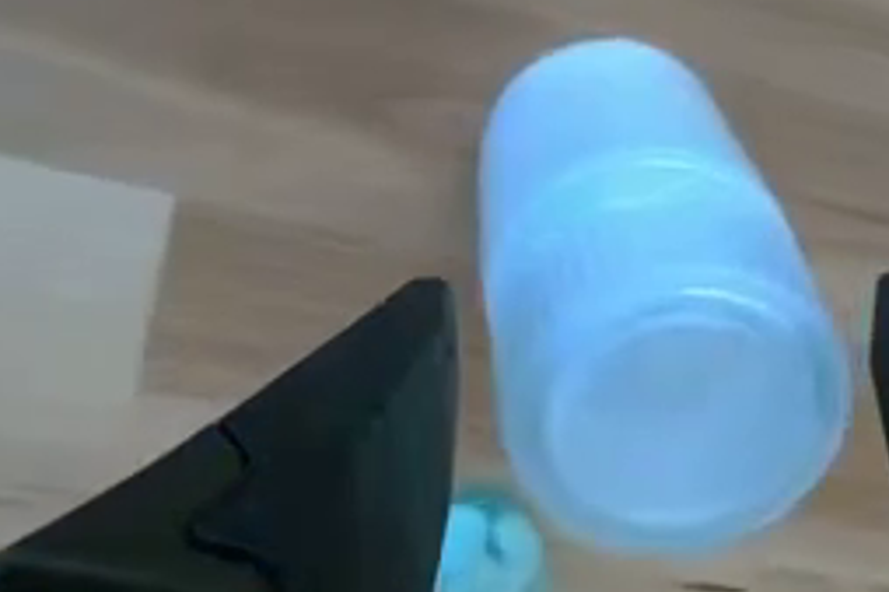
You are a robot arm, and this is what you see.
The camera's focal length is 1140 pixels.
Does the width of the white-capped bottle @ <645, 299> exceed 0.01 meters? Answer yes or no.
Yes.
